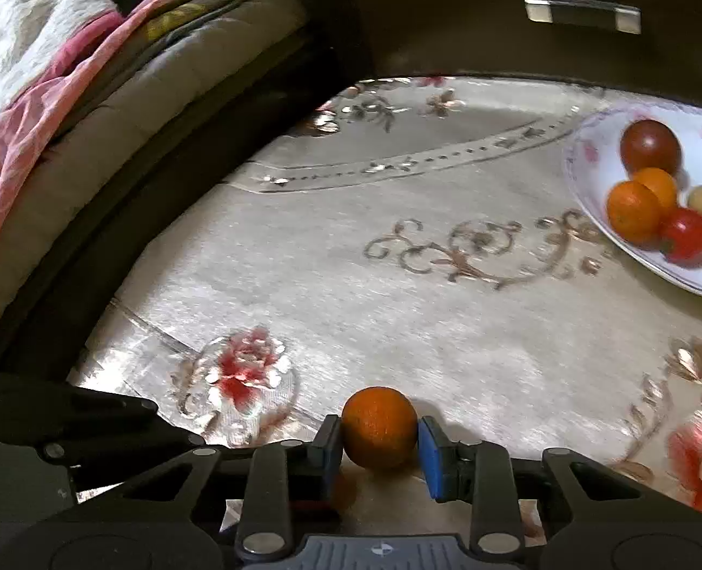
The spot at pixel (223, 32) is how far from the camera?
Around 0.305 m
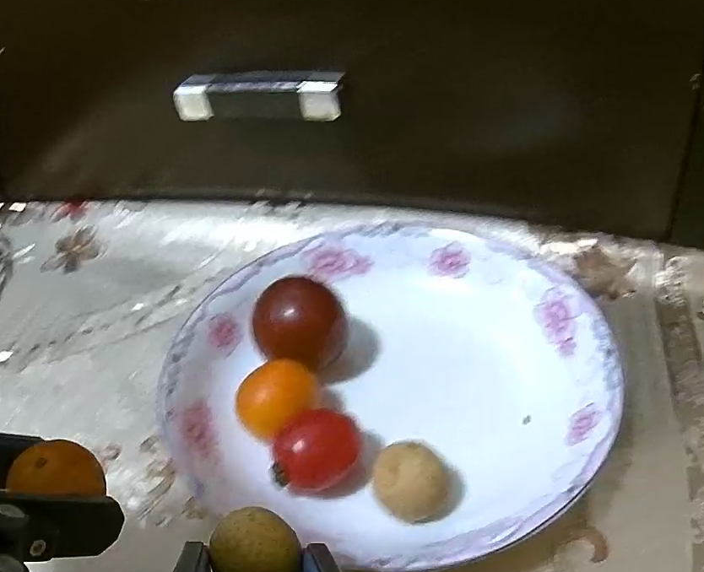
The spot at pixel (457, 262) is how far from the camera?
Around 0.290 m
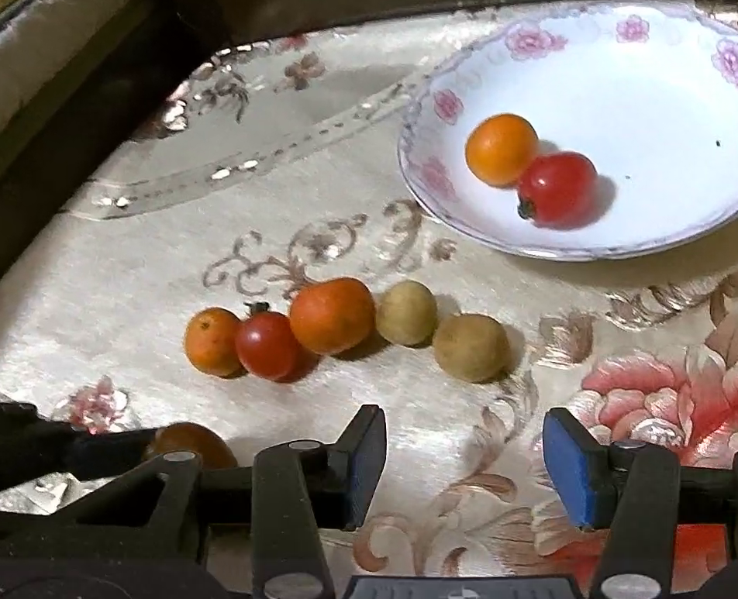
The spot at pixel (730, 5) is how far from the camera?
Around 0.252 m
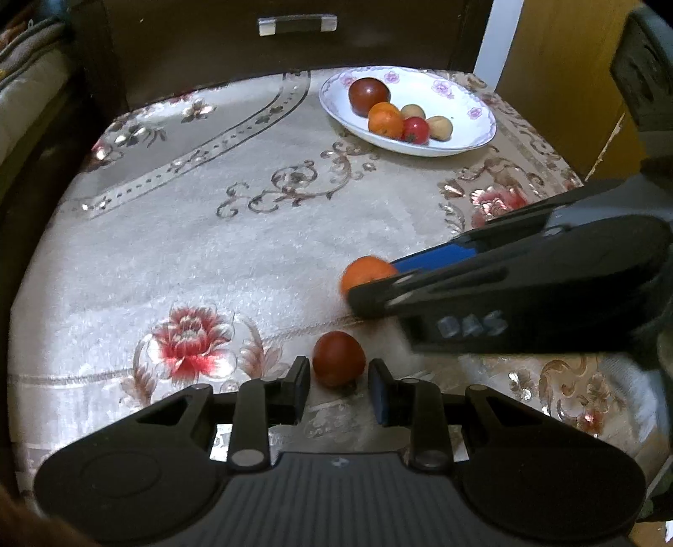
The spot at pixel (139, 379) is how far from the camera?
Around 0.149 m
